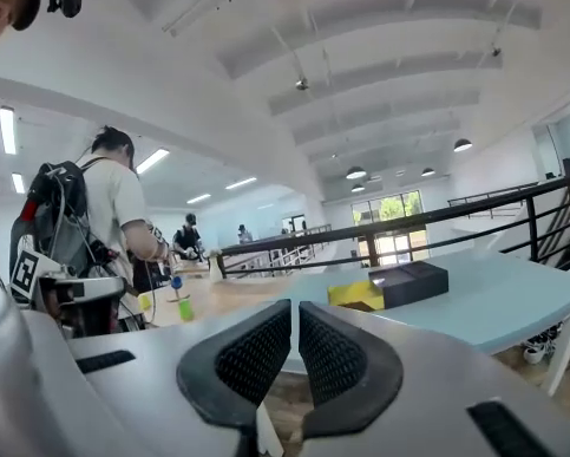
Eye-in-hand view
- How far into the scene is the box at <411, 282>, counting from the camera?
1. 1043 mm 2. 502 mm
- 2. 502 mm
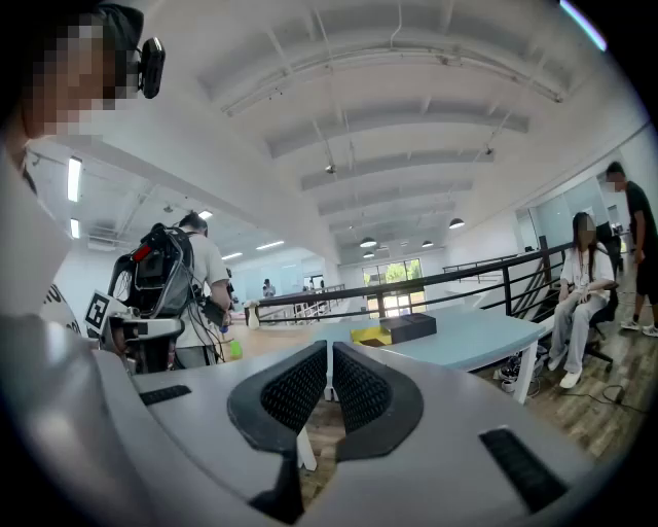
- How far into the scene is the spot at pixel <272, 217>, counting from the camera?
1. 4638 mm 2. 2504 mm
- 2. 2504 mm
